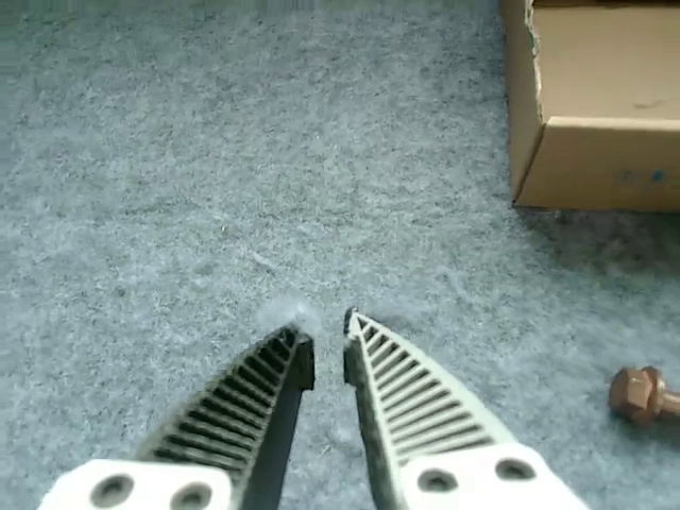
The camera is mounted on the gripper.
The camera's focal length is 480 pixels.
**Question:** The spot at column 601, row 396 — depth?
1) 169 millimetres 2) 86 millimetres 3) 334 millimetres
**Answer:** 1

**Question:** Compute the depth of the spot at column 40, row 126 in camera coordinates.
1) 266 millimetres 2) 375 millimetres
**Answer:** 1

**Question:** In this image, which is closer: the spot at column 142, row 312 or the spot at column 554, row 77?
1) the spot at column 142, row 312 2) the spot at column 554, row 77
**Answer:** 1

